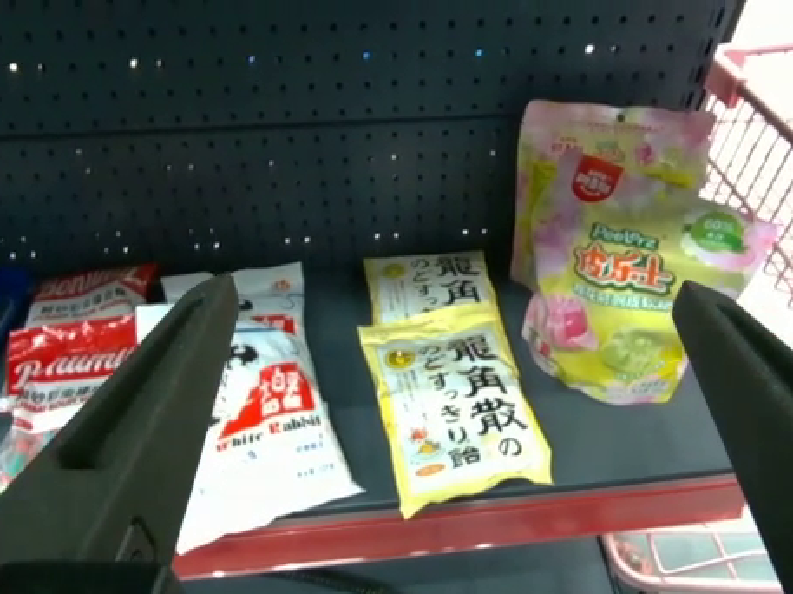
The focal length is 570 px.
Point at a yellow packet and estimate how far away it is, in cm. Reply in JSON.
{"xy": [465, 440], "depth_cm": 45.6}
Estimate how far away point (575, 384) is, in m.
0.515
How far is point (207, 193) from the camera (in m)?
0.548
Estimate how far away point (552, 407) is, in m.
0.507
